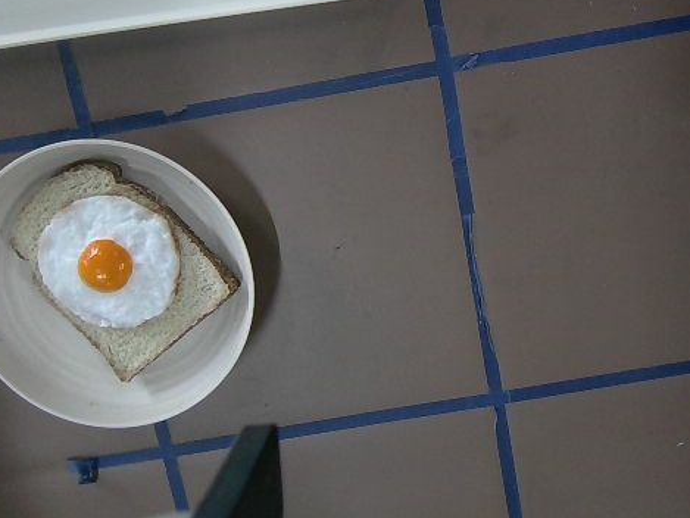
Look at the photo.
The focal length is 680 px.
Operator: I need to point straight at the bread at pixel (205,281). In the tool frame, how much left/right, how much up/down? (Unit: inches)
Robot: Move 6.5 in left and 1.2 in down.
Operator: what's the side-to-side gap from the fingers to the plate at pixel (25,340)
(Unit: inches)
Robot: 11.7 in left.
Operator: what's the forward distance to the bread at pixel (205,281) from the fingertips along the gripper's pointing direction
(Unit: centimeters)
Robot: About 29.6 cm along the axis.
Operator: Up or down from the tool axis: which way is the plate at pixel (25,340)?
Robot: It's down in the gripper's frame.
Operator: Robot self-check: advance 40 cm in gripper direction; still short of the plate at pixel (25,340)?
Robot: no
